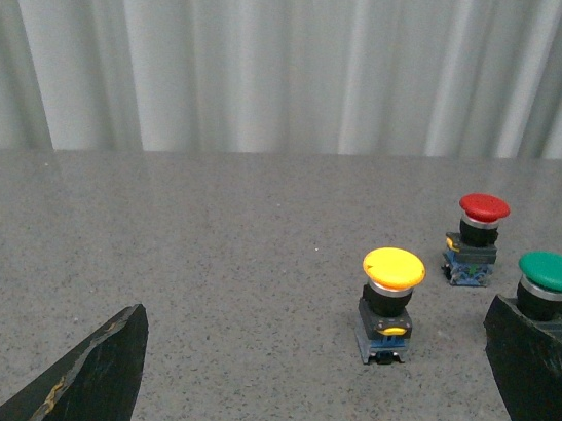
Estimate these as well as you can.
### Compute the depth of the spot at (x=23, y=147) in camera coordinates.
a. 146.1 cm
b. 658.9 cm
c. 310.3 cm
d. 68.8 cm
d

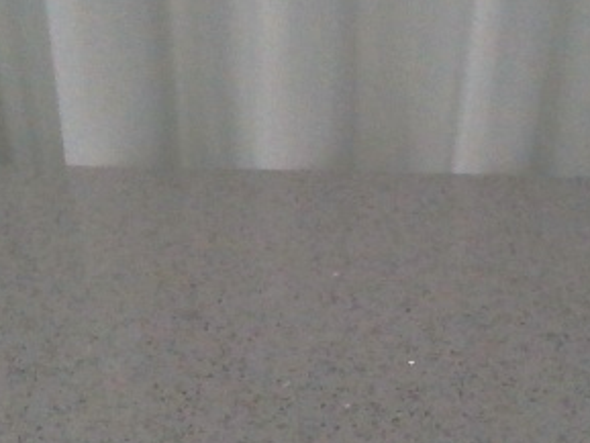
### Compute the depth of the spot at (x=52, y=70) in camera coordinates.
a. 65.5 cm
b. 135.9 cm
a

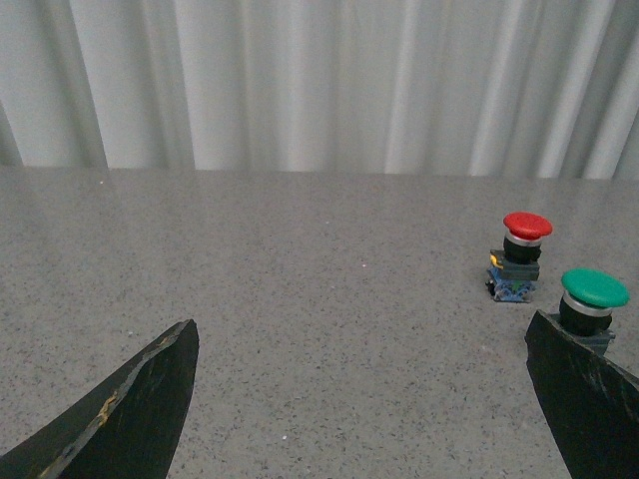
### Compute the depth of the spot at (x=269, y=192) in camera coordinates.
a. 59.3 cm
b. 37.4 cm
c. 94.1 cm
a

